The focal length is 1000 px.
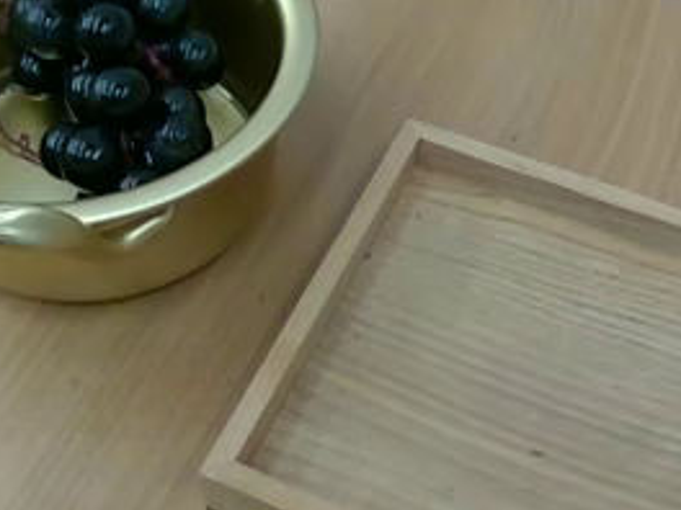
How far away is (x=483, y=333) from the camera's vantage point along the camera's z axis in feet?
1.107

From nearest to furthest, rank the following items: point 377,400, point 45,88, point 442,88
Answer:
point 377,400 < point 45,88 < point 442,88

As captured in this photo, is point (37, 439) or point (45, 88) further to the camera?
point (45, 88)

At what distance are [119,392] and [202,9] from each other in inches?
6.00

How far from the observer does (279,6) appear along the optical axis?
1.138 ft

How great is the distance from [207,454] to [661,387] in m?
0.149

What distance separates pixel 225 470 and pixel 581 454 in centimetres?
11.1

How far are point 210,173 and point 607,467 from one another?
0.498 feet

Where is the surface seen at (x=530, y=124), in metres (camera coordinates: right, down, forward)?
(0.078, -0.053, 0.410)

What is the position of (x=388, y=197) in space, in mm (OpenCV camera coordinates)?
(17, -20, 359)

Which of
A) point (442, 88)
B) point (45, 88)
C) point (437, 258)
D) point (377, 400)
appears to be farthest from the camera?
point (442, 88)

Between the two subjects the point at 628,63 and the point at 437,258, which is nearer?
the point at 437,258

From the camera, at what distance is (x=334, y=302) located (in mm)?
337

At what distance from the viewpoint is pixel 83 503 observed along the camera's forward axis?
31.0 cm

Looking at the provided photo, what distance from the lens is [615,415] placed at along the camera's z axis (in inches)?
12.52

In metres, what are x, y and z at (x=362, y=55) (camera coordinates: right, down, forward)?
(0.010, -0.086, 0.434)

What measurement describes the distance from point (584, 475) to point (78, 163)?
189mm

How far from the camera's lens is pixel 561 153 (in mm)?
400

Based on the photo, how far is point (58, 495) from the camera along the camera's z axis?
311 mm

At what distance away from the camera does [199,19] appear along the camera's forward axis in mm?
392

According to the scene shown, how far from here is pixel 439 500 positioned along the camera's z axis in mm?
301

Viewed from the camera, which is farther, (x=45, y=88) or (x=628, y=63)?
(x=628, y=63)

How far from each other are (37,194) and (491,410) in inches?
7.43
